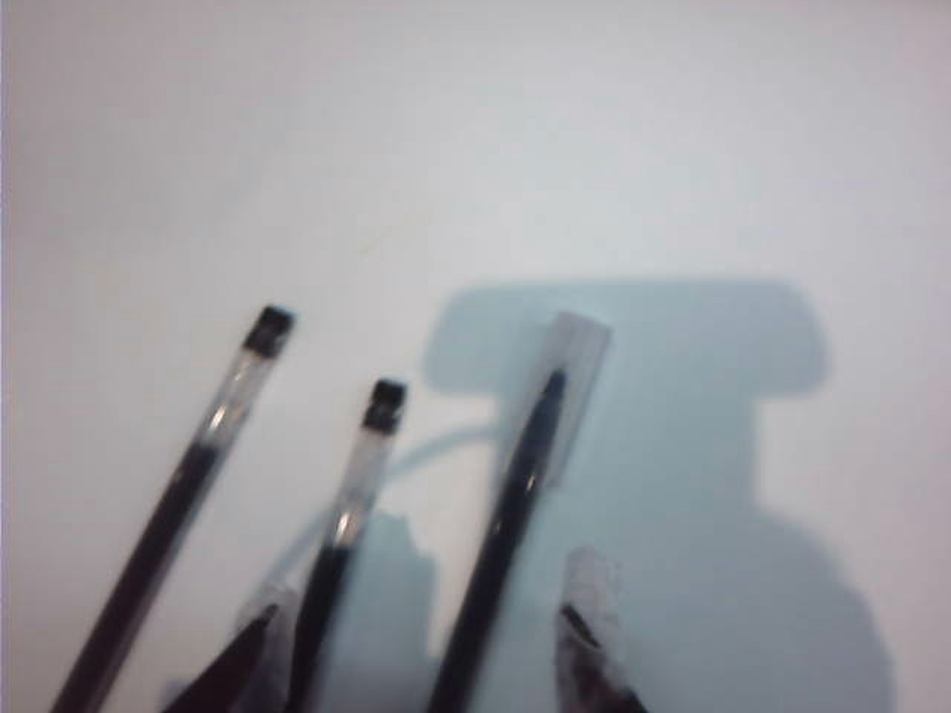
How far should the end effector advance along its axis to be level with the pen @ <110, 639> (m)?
About 0.035 metres, forward only.
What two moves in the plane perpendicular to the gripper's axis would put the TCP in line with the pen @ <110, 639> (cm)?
The gripper should go 7.8 centimetres to the left and 5.6 centimetres down.
